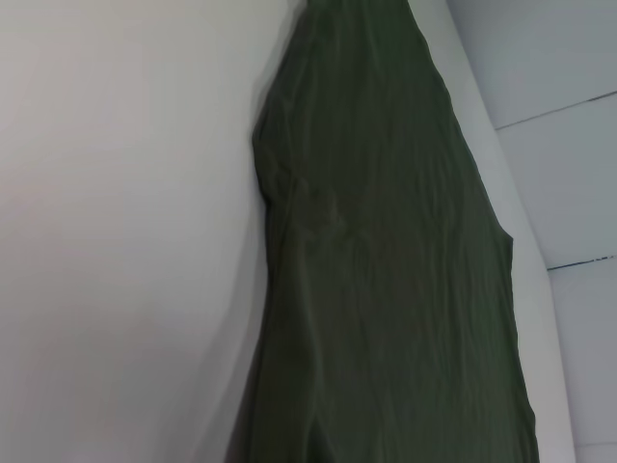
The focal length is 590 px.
- In this picture, how far from the camera is pixel (595, 192)?
Options: 222.8 centimetres | 104.6 centimetres
- 104.6 centimetres
- How much distance separates the camera from pixel (576, 425)?
Options: 65.7 centimetres | 97.5 centimetres
- 97.5 centimetres
- please estimate depth for pixel (43, 70)
Options: 5.9 centimetres | 16.8 centimetres | 11.8 centimetres | 8.3 centimetres
- 16.8 centimetres
- Please report the distance between the lens and pixel (512, 102).
Options: 95.2 centimetres | 145.4 centimetres
- 95.2 centimetres
- Quick one: pixel (154, 176) nearer the lens than pixel (455, 207)?
Options: No | Yes
- Yes
- If I'm looking through this camera, how far away is pixel (612, 387)?
Options: 99.0 centimetres | 53.5 centimetres
- 99.0 centimetres
- Measure the straight-line distance from pixel (512, 102) to pixel (595, 192).
Options: 17.5 centimetres | 24.5 centimetres
- 24.5 centimetres
